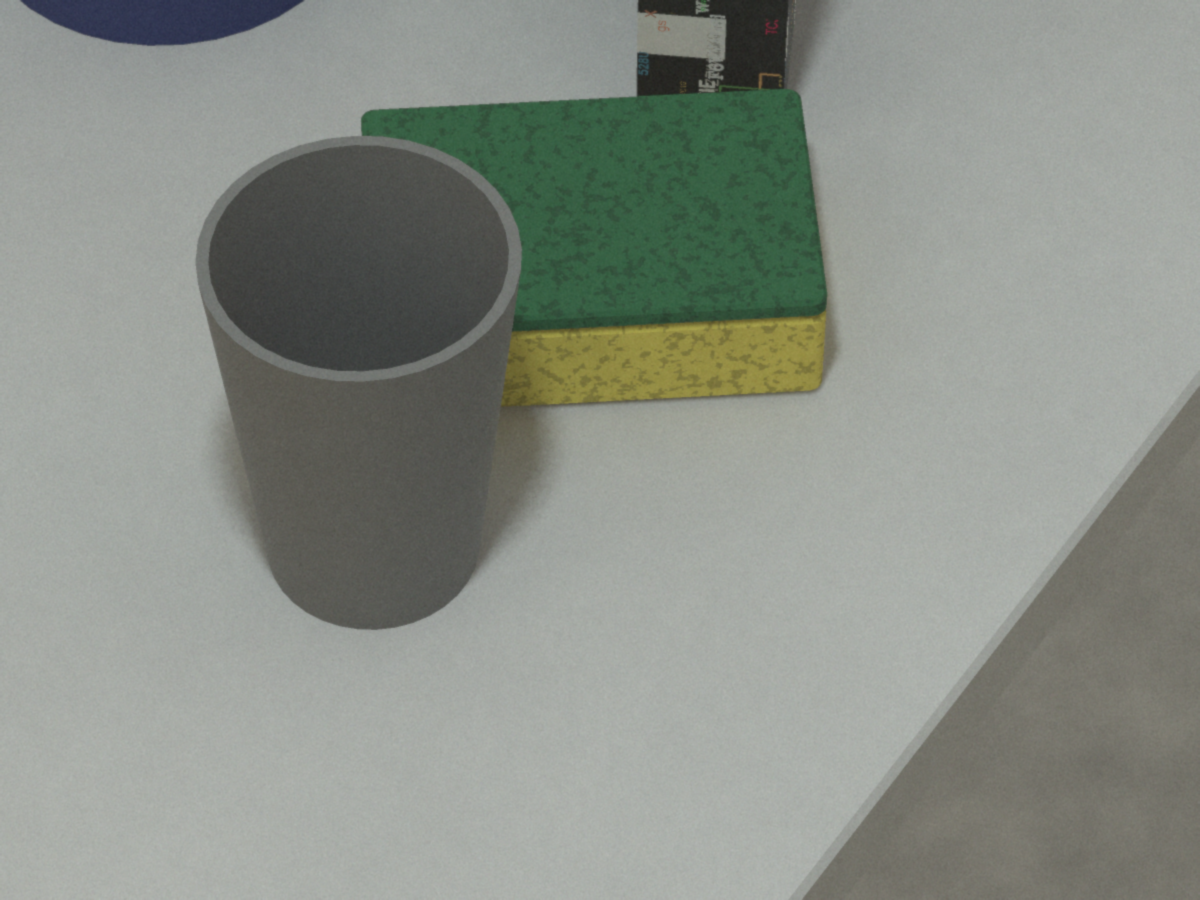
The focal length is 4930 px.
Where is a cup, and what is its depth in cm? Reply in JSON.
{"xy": [364, 298], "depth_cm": 120.8}
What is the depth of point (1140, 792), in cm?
230.6
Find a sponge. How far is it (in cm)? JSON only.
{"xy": [648, 240], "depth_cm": 125.2}
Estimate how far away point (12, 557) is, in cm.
123.3
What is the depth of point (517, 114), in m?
1.279
